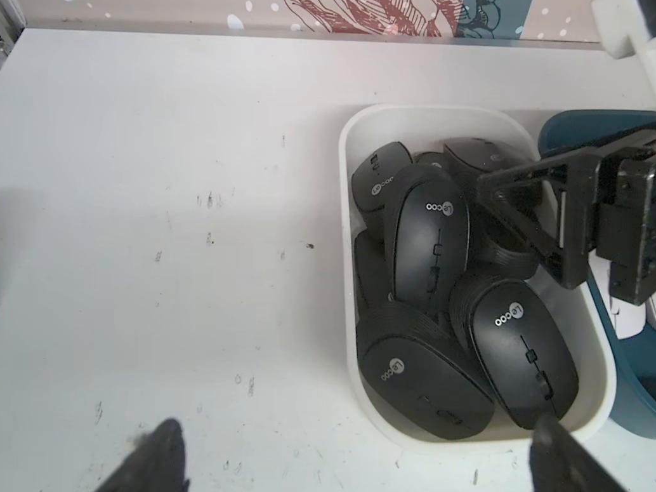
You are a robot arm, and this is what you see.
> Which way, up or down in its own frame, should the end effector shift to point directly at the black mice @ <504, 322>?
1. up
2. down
2.
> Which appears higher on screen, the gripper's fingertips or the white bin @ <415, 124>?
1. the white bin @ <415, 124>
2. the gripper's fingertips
1.
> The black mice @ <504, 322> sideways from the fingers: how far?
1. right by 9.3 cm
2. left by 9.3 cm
1.
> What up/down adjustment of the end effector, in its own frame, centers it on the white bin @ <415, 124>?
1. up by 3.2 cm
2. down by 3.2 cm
2.
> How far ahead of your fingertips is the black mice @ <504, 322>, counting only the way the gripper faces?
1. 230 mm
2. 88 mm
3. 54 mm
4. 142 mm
4.
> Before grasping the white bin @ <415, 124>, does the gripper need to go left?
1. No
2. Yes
1.
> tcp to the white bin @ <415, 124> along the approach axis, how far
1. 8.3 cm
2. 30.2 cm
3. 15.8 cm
2.
